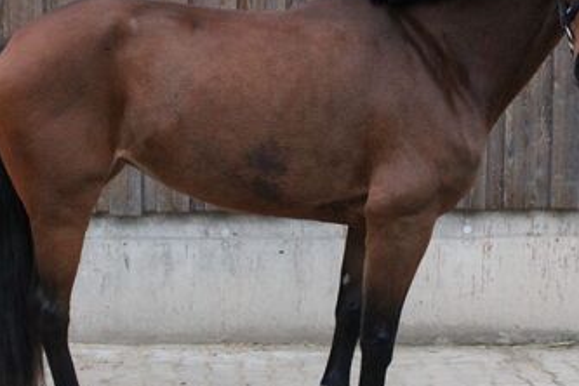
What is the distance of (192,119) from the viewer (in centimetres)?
366

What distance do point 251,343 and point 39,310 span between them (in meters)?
1.70

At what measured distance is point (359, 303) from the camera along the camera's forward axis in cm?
399

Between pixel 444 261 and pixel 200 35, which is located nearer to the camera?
pixel 200 35

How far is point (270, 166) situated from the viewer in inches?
145

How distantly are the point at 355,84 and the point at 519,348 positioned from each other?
230 cm

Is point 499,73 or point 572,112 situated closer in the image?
point 499,73

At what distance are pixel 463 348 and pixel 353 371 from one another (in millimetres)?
812

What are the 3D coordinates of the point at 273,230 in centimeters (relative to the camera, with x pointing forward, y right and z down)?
(516, -9, 21)

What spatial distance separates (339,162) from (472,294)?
1.93 m

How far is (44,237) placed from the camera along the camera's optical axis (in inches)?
146

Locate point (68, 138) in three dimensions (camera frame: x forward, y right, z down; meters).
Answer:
(3.63, -0.86, -0.21)

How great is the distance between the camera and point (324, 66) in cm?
368

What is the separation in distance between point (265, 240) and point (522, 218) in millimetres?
1435

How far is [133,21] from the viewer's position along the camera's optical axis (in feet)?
12.2

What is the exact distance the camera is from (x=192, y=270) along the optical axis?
5.16 m

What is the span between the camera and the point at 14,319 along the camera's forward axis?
12.7 feet

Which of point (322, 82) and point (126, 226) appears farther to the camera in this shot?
point (126, 226)

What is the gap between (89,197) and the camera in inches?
146

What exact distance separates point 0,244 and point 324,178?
1381 millimetres

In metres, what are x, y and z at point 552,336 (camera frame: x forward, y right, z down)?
(5.33, 1.47, 0.80)
